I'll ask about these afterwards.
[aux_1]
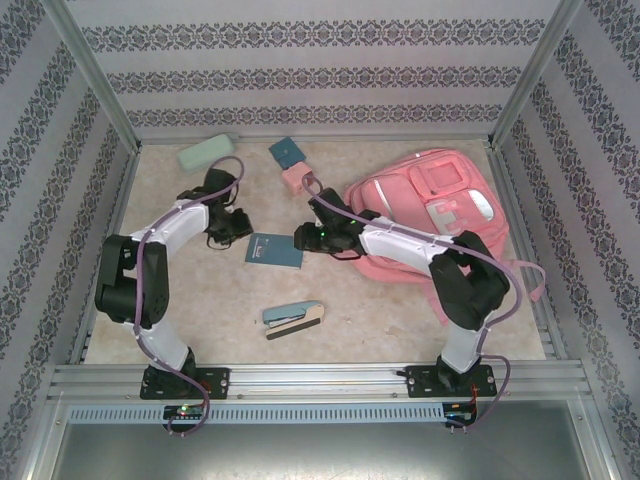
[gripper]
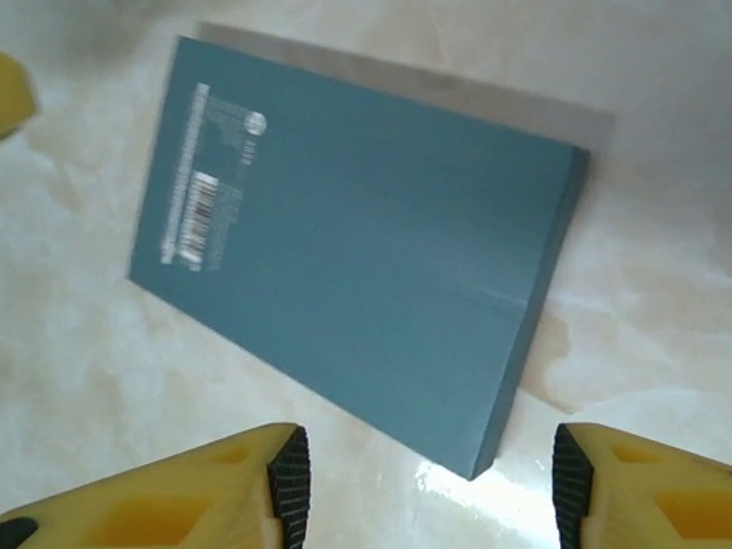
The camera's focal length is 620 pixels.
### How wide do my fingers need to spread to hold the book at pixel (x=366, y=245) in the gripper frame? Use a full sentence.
The span of the book at pixel (x=366, y=245) in the gripper frame from edge to edge is 90 mm.

